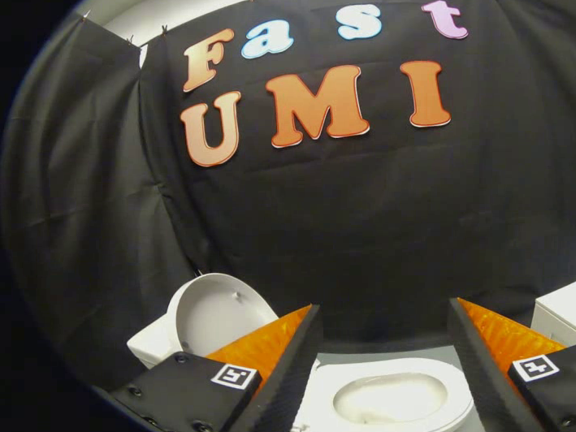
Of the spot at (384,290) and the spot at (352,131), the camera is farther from the spot at (384,290).
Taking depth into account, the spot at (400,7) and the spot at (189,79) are 1110 mm apart.
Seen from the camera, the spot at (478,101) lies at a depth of 749 mm.
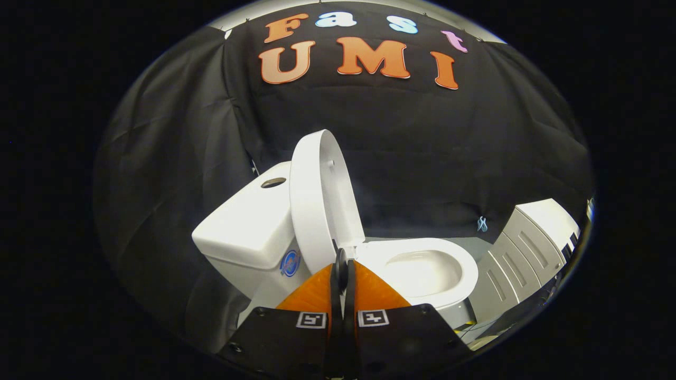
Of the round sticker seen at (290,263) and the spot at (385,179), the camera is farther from the spot at (385,179).
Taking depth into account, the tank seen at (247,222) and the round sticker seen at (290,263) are 85 mm apart.
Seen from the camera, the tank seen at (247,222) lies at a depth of 198 mm.
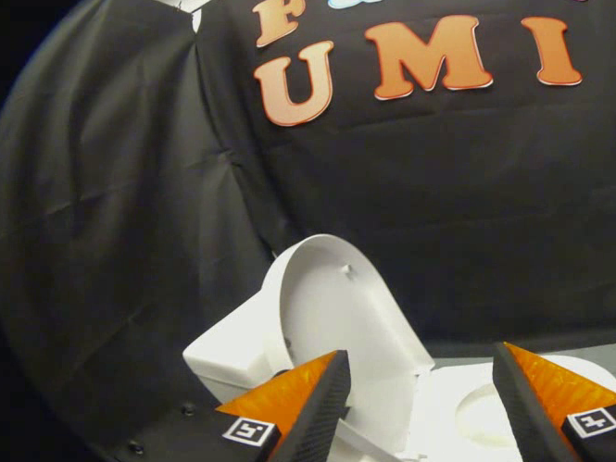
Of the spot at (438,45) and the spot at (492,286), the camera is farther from the spot at (492,286).
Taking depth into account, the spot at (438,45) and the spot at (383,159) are 506 mm apart.
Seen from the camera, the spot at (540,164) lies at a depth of 724 mm.
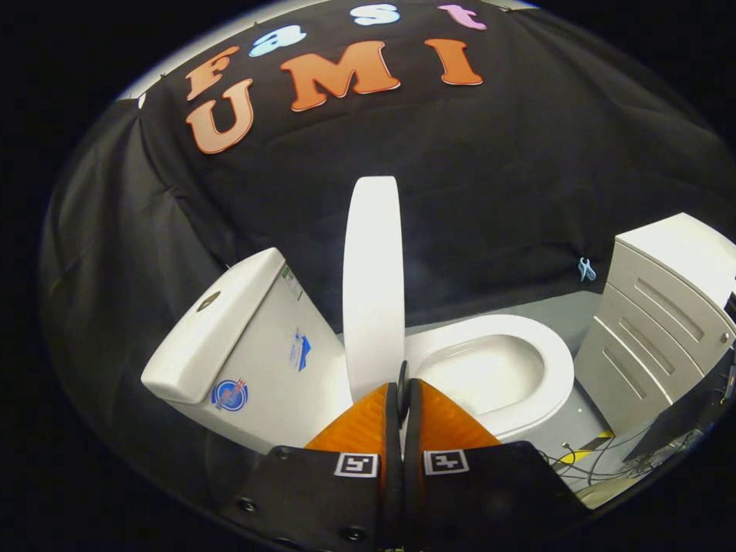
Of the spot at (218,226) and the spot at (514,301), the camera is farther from the spot at (514,301).
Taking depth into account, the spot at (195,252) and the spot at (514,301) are 1683 mm apart.
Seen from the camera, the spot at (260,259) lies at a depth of 437 mm.
